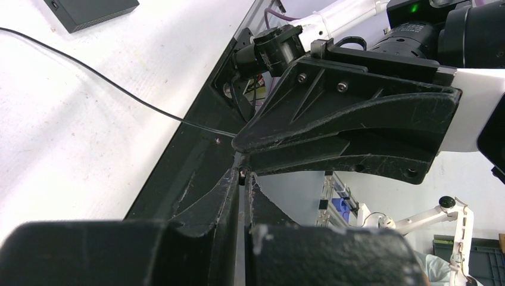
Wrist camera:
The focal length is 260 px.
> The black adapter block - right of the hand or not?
No.
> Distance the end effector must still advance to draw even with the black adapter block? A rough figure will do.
~9 in.
